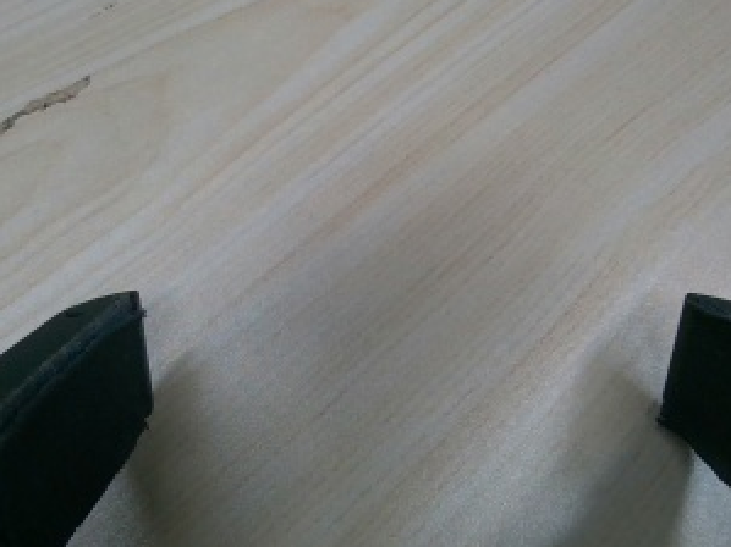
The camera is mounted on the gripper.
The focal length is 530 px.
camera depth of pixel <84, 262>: 4.6 inches
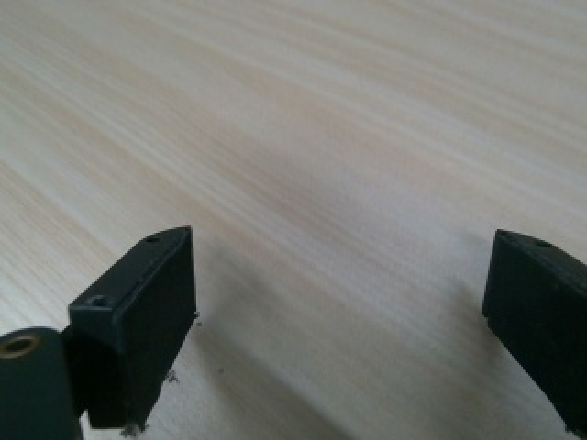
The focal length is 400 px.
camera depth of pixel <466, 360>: 4.0 inches
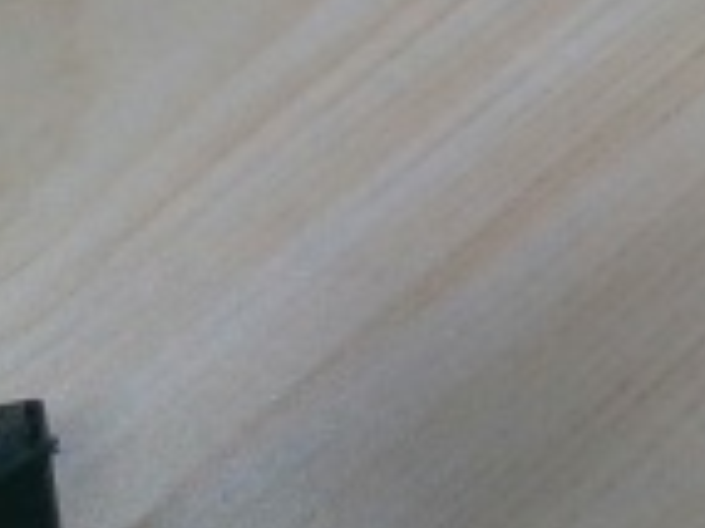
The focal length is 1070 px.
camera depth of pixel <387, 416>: 4.4 inches
